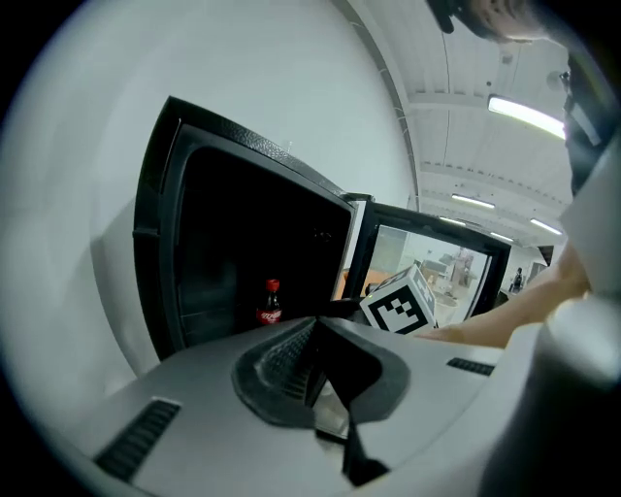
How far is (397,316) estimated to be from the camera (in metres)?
0.146

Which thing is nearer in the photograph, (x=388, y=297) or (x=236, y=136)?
(x=236, y=136)

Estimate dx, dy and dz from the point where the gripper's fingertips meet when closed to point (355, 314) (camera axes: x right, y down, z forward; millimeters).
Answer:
(57, 51, 99)

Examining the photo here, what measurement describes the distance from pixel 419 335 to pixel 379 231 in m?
0.242

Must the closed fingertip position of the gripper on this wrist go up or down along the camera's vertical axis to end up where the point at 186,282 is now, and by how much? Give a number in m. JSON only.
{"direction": "down", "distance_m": 0.051}

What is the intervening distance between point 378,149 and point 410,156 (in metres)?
1.954

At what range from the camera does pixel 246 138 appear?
123 millimetres

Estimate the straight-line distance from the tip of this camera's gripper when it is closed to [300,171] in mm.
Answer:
180

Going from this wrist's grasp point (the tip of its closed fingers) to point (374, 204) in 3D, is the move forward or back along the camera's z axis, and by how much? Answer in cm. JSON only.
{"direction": "forward", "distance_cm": 19.4}

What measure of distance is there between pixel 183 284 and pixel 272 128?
60.0 centimetres

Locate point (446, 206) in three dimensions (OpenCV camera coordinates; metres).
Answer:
(4.730, -1.447, 4.036)

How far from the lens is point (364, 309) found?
16.4cm

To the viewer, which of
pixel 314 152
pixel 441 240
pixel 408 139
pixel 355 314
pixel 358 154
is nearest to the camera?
pixel 355 314

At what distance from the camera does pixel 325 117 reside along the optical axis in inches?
24.00

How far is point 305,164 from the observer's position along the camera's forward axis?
193 mm

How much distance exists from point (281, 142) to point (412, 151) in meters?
2.889

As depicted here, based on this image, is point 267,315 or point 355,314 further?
point 267,315

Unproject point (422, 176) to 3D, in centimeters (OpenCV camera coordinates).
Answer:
(272.8, -177.3, 295.6)

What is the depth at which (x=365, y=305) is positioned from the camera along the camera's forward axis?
0.164 meters

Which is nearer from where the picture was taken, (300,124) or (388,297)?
(388,297)

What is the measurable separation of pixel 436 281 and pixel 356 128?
3.506ft

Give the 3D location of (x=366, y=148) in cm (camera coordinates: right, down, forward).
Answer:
(42.7, -80.1, 101.5)

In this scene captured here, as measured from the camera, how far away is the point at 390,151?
1.506m

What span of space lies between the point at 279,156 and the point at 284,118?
0.504 m

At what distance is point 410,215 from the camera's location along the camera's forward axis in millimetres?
284

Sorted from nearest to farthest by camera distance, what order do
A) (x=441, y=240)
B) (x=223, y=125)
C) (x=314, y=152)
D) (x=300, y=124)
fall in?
1. (x=223, y=125)
2. (x=441, y=240)
3. (x=300, y=124)
4. (x=314, y=152)

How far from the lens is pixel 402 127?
1.705 metres
